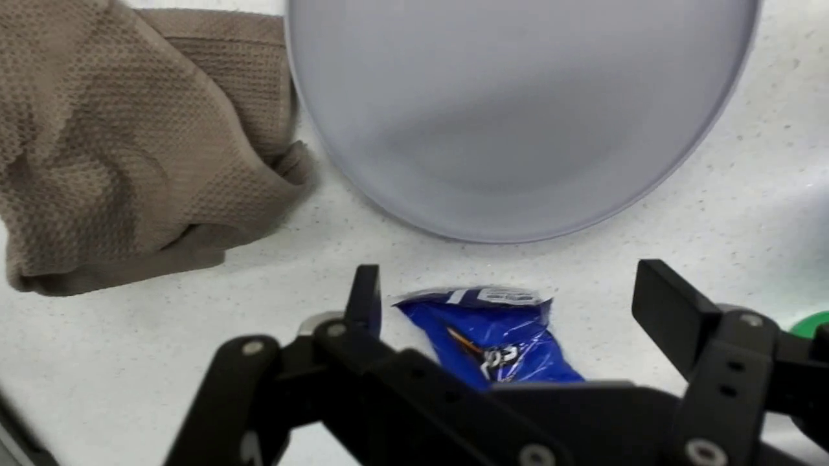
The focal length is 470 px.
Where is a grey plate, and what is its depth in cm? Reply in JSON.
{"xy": [508, 114], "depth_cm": 30.3}
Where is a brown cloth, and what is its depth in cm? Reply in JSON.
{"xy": [153, 173], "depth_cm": 31.6}
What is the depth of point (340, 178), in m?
0.34
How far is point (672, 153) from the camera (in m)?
0.30
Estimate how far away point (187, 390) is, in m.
0.45
